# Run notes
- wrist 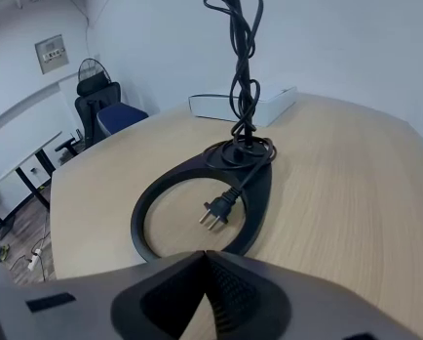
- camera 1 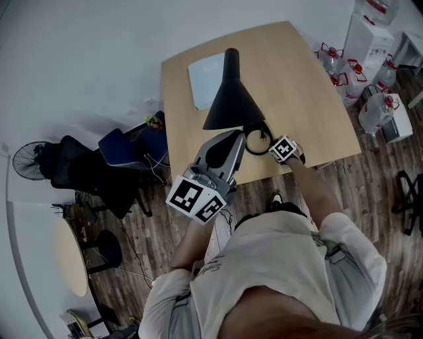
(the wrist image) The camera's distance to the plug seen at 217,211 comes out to 5.4 inches.
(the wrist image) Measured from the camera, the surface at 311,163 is 8.0 inches away.
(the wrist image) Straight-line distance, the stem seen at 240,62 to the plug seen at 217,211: 6.2 inches.
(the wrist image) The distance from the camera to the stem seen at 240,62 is 5.4 inches.
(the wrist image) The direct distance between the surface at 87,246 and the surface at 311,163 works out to 13.1 inches.
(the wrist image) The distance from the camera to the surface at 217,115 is 15.7 inches.
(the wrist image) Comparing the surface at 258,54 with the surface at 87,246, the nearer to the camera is the surface at 87,246.
